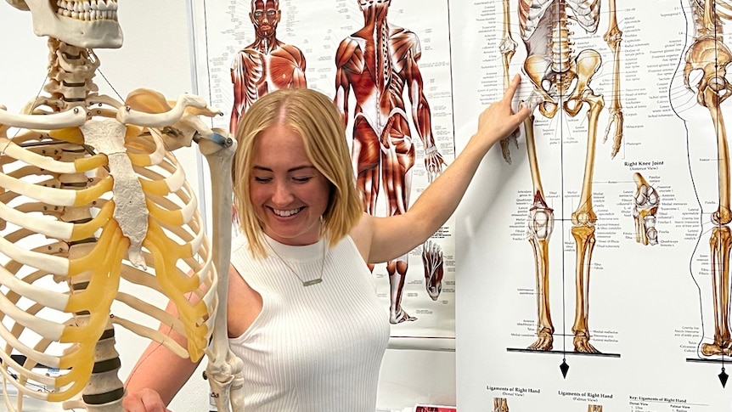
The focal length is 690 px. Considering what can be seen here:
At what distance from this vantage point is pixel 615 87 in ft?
4.03

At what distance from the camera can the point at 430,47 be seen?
4.47 feet

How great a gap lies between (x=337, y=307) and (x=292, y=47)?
61cm

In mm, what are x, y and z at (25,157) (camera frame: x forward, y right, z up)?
(671, -332, 47)

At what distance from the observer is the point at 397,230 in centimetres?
130

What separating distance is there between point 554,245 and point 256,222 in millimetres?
564

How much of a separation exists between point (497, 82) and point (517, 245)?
31 centimetres

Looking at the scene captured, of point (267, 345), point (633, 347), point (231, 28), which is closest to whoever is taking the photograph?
point (267, 345)

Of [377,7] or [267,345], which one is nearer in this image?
[267,345]

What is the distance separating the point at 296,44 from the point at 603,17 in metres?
0.61

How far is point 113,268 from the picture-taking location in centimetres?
69

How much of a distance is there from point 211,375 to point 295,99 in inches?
17.6

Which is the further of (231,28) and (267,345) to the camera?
(231,28)

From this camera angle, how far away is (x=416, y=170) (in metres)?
1.39

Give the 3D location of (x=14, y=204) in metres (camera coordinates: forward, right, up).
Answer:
(1.88, -0.96, 0.00)

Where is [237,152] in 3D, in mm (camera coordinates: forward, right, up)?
(1035, -194, 81)

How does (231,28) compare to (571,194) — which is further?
(231,28)

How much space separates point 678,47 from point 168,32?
41.9 inches

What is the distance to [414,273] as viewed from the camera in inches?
55.7

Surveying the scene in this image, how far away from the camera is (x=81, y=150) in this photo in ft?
2.40

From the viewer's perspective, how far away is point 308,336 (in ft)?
3.47

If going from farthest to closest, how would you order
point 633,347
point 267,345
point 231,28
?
1. point 231,28
2. point 633,347
3. point 267,345

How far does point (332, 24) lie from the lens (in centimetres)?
142
